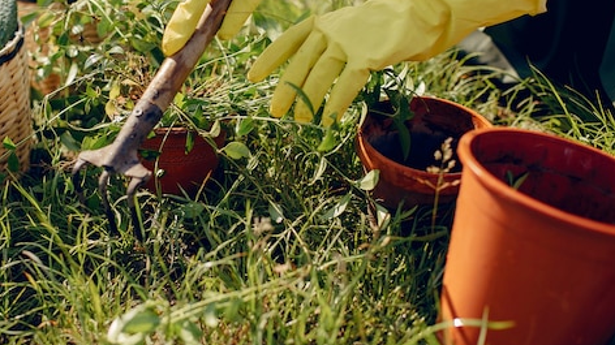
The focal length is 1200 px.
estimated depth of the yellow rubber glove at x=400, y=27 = 1102 mm.
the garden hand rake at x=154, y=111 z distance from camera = 1063 mm.
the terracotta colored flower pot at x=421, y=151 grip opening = 116 mm.
